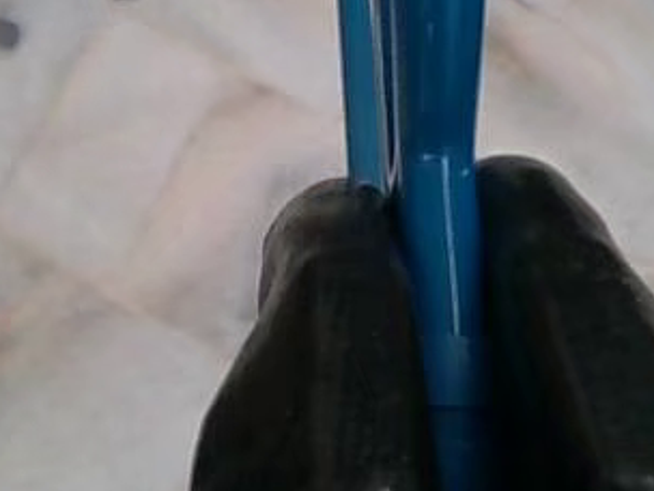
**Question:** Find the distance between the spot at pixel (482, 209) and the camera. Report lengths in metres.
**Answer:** 0.081 metres

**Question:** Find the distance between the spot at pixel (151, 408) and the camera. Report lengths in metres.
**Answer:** 0.720 metres

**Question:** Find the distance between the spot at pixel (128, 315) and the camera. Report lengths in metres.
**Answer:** 0.751 metres

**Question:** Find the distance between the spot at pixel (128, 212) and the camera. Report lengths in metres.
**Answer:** 0.785 metres

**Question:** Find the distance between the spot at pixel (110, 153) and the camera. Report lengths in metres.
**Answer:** 0.806 metres

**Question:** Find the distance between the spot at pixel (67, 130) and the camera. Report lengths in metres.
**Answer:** 0.816 metres

